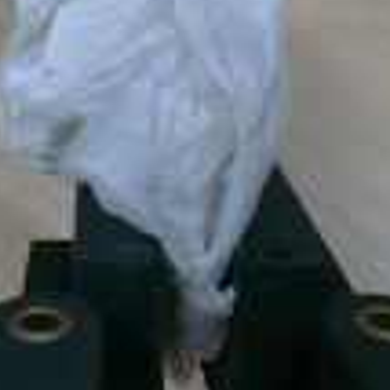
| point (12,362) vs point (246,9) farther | Point (246,9). |
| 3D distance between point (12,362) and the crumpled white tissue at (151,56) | 1.4 inches. |
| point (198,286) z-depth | 3.3 inches. |
